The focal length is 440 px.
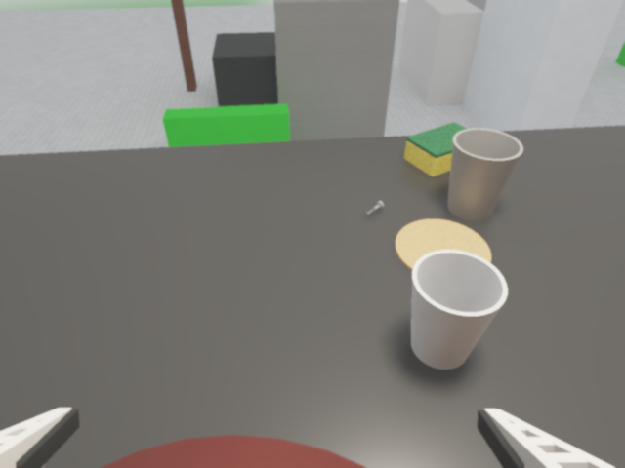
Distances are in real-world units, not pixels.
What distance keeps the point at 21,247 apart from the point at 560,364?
20.96 inches

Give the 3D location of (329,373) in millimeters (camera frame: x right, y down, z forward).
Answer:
(14, 112, 355)

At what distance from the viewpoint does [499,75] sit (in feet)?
6.941

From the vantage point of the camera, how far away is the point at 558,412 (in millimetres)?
330

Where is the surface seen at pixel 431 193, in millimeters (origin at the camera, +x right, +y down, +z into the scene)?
(148, -51, 552)

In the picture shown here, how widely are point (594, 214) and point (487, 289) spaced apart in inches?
10.68

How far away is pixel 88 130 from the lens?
2.282 m

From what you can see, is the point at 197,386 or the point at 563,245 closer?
the point at 197,386

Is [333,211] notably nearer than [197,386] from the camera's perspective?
No

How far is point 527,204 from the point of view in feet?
1.757

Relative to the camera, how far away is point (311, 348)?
0.374 m

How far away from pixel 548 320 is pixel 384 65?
1.667 metres

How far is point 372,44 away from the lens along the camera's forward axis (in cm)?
180.3

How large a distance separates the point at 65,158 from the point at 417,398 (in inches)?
21.90

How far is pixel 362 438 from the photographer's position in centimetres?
31.5

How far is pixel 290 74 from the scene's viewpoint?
6.053ft

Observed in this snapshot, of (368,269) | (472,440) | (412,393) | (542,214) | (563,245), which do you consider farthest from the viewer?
(542,214)
